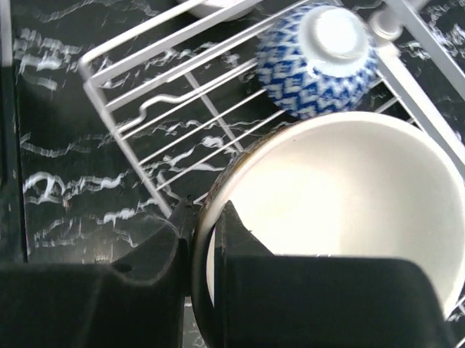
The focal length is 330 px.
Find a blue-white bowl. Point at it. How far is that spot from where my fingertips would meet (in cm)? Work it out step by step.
Where the fingertips would meet: pixel (207, 206), depth ≈ 14.9 cm
Blue-white bowl: pixel (318, 66), depth ≈ 27.2 cm
Ahead = object depth − fingertip depth = 27.2 − 14.9 = 12.3 cm
Right of the fingertips ≈ 8.4 cm
Down from the fingertips ≈ -10.1 cm
Straight-line distance = √(ahead² + right² + down²) = √(12.3² + 8.4² + (-10.1)²) = 18.0 cm
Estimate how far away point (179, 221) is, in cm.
11.1
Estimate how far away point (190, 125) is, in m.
0.344
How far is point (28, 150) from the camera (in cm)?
31.6
